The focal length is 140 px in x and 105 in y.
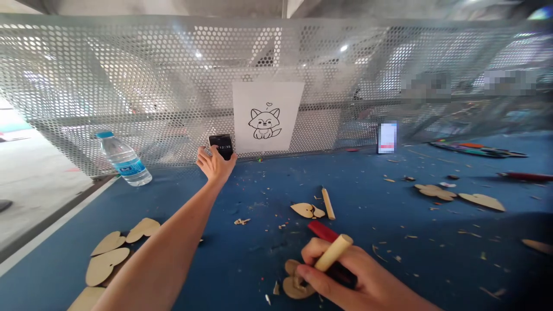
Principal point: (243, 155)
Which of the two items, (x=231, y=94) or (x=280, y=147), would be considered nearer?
(x=231, y=94)

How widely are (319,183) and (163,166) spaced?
55.9cm

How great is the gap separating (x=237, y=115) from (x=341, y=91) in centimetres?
35.0

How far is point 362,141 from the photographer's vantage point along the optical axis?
64.1cm

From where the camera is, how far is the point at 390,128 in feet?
1.900

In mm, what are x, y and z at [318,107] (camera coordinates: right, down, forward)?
(251, -212, 460)

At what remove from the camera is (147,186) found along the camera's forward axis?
438 mm

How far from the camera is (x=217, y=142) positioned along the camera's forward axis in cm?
47.4

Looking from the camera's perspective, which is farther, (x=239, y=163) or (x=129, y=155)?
(x=239, y=163)

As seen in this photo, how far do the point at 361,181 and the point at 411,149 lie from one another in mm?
478

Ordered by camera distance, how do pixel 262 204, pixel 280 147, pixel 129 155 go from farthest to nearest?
pixel 280 147 → pixel 129 155 → pixel 262 204

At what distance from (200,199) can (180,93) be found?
47.0 cm

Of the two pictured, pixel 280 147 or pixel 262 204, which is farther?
pixel 280 147

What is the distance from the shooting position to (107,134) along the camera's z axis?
1.165ft

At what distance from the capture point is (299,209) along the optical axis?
317 mm

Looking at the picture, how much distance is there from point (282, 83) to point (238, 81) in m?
0.126

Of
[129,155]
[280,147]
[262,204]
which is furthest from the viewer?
[280,147]

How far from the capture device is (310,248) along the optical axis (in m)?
0.173

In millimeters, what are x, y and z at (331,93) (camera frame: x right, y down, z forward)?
(280, -261, 437)

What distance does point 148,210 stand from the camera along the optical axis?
0.342 metres

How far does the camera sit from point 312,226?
262 millimetres

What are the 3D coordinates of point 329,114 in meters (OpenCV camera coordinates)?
(0.309, -0.192, 0.491)

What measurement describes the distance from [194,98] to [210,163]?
29.9 centimetres
